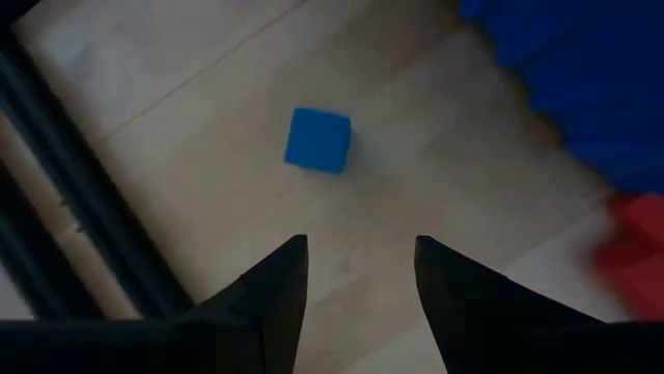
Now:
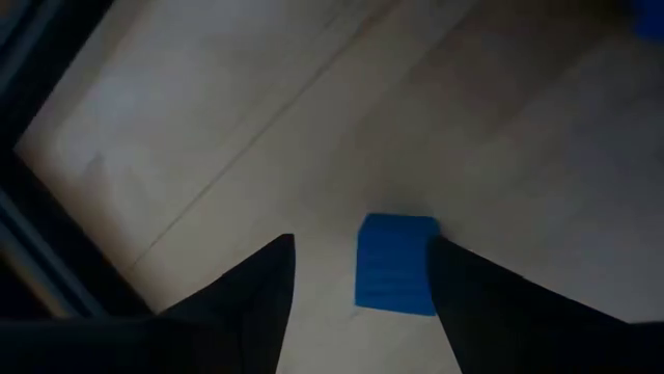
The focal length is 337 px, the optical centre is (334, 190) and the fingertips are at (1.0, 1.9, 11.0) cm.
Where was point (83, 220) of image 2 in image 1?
[64, 97]
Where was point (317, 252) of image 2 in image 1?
[258, 132]
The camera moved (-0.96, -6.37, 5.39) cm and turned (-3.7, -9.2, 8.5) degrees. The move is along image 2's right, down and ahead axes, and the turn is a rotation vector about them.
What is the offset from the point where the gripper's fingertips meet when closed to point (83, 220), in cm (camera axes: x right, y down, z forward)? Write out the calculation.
Match in image 1: (64, 97)
Lens distortion: small
Corrected for the turn = (64, 97) rotated by (3.7, 9.2, -8.5) degrees = (129, 118)
Disparity in y = 118 - 220 = -102 px
Pixels from centre = 118 - 190 = -72 px
Depth = (focal length * move down - pixels from centre * move ahead) / disparity = (337 * (-6.37) - (-72) * 5.39) / (-102) = (-2146.69 - (-388.08)) / (-102) = -1758.61 / (-102) = 17.2 cm
Right of the camera ~ -13.0 cm
Down from the camera ~ 1.6 cm
From the fingertips = (right, down, depth) - fingertips = (-13.0, 1.6, 17.2) - (1.0, 1.9, 11.0) = (-14.0, -0.3, 6.2) cm
If I closed now, would that point be between the fingertips? no
